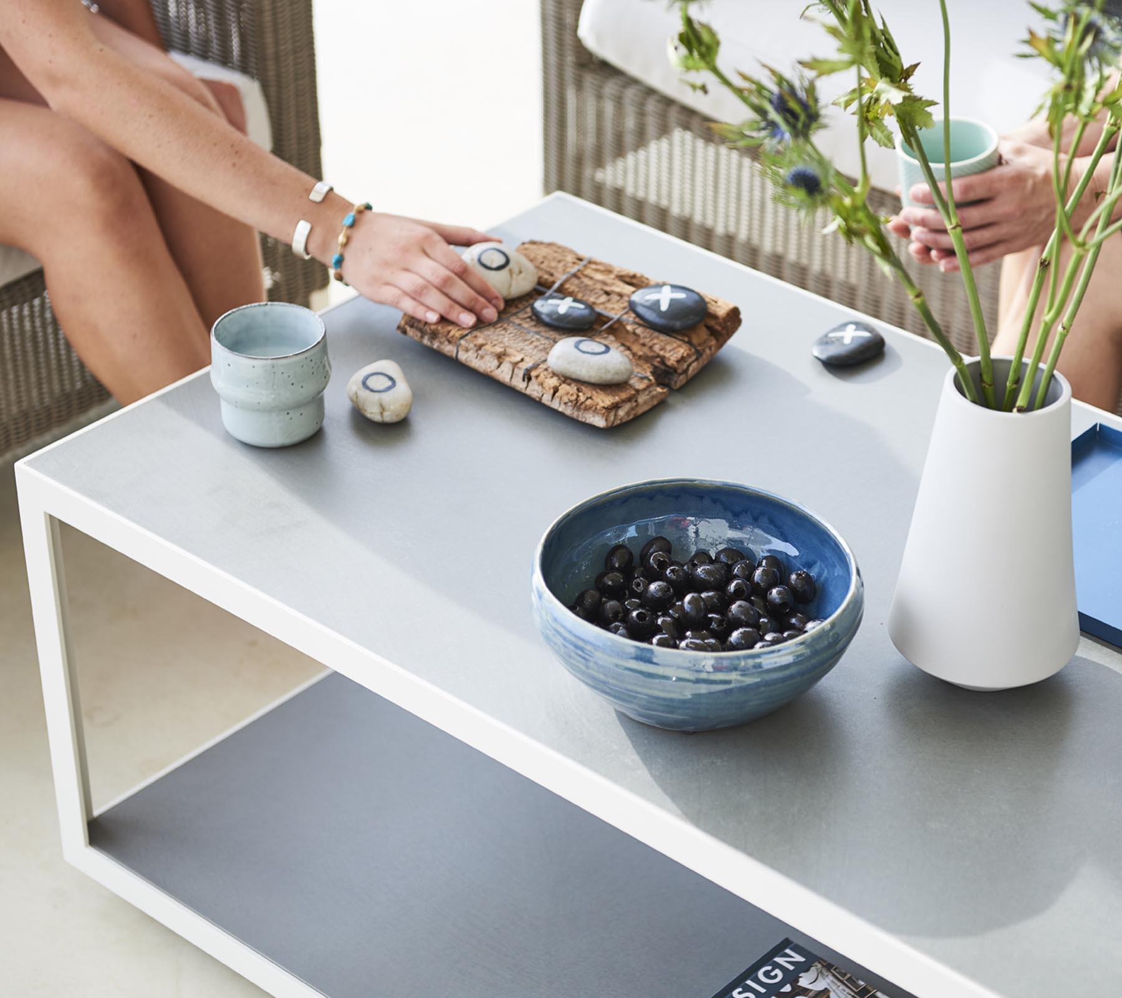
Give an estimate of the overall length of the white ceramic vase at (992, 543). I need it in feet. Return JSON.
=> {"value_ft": 0.7}
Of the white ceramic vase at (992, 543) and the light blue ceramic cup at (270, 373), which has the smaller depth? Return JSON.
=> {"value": "white ceramic vase"}
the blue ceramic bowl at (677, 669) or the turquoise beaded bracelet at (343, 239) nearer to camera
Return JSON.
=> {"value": "blue ceramic bowl"}
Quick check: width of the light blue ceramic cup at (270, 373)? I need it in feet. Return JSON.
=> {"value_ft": 0.3}
